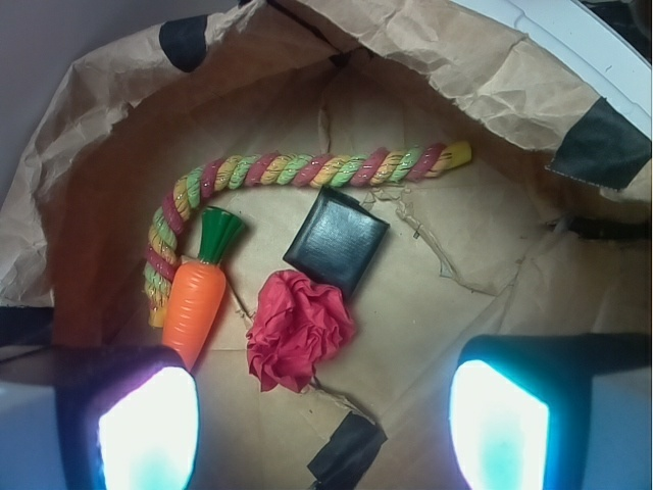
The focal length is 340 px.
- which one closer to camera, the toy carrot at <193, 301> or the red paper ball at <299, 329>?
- The red paper ball.
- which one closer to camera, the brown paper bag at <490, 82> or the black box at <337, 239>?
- The brown paper bag.
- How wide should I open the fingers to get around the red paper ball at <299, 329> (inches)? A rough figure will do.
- 2 in.
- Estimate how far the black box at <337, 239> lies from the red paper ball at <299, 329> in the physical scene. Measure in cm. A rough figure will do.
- 5 cm.
